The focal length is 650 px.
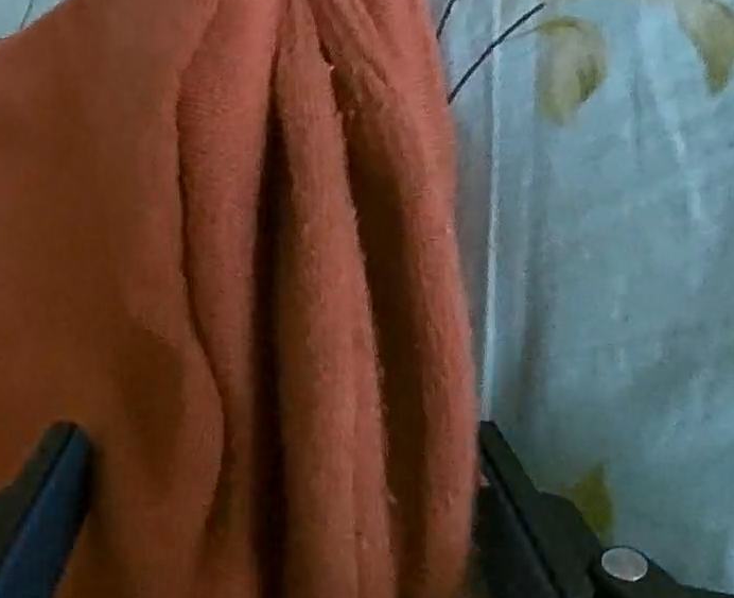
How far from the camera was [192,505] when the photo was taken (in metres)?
0.094

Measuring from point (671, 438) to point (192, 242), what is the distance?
0.086 metres

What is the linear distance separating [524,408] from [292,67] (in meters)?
0.076

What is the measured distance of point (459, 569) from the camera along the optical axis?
0.097 m

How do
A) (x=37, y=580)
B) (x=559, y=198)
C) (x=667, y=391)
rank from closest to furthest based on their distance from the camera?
(x=37, y=580) < (x=667, y=391) < (x=559, y=198)

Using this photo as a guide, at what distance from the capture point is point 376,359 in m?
0.104

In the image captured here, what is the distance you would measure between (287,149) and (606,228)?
5.9 cm

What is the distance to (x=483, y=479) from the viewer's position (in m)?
0.102

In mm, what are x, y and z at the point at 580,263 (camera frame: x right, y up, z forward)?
(40, 6, 116)

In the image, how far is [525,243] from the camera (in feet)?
0.407

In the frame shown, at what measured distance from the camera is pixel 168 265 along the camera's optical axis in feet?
0.342

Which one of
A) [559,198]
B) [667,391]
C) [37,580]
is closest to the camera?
[37,580]

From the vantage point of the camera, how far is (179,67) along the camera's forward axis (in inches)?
4.38

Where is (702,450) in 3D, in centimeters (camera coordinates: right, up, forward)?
(5.5, -2.5, 9.4)

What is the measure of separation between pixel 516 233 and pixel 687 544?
0.066 meters

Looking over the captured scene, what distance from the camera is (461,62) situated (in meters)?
0.141

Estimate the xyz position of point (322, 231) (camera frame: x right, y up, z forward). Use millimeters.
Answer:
(-7, 11, 105)

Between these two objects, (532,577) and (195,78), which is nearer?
(532,577)

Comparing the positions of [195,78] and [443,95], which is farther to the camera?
[443,95]

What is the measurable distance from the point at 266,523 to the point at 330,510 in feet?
0.041

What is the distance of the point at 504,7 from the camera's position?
0.136m

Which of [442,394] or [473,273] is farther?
[473,273]

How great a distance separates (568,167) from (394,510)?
7.1 centimetres
